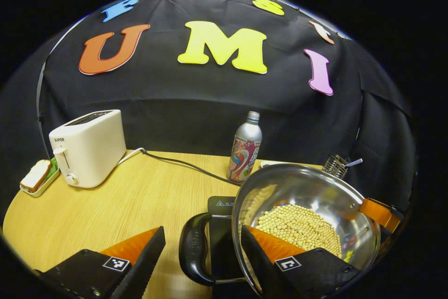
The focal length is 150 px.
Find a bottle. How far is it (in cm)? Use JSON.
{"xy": [249, 134], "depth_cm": 28.8}
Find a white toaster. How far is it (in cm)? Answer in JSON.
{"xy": [87, 141], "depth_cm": 22.5}
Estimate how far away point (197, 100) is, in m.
0.495
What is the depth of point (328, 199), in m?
0.230
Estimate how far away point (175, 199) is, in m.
0.292
